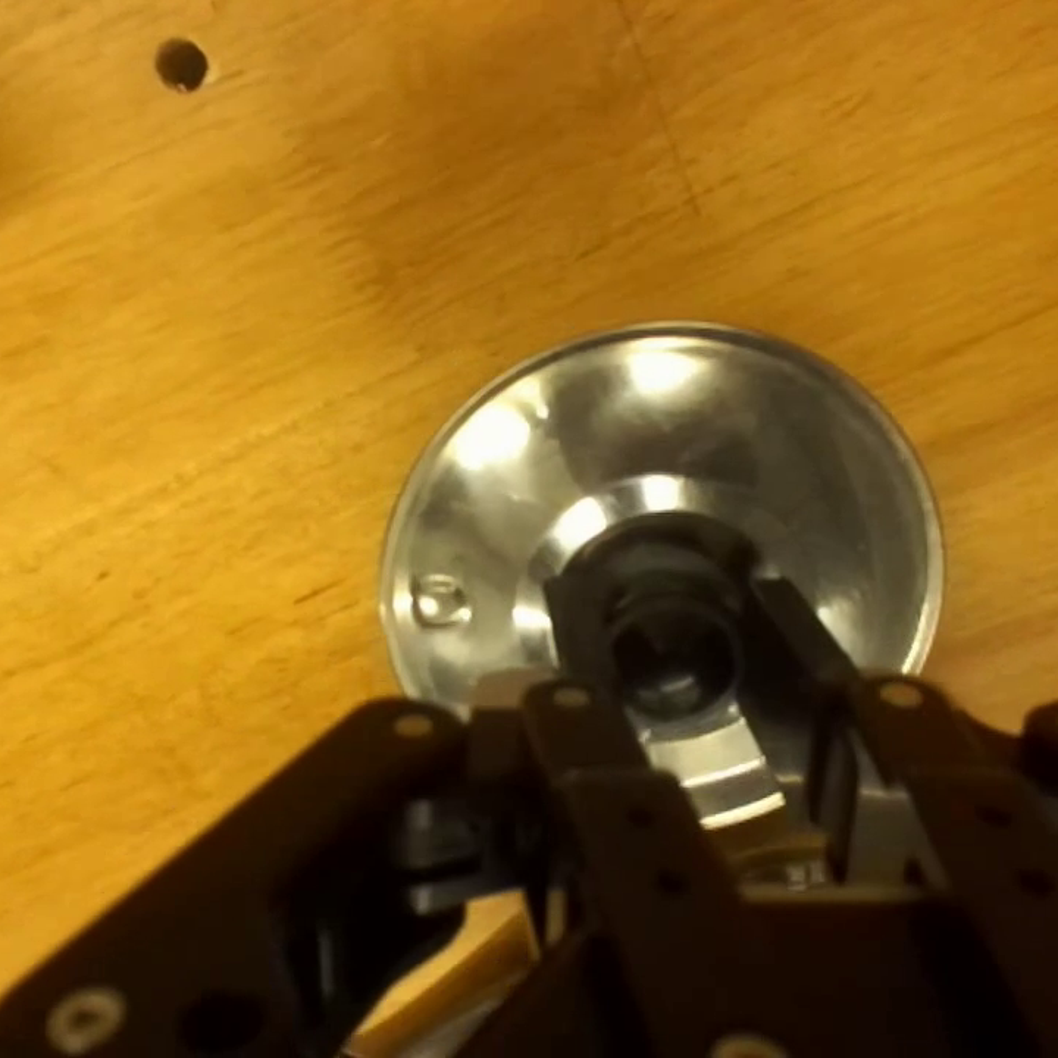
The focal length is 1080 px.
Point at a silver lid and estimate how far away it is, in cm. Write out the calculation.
Pixel: (673, 416)
Edges: (390, 526), (927, 486)
Size in pixels = √((927 − 390)² + (526 − 486)²) = 538 px
Real size ≈ 8.9 cm
Distance = focal length × real size ÷ size in pixels = 1080 × 8.9 ÷ 538 = 17.9 cm
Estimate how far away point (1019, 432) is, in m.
0.230
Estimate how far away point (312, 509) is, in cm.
23.7
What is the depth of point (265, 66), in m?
0.204
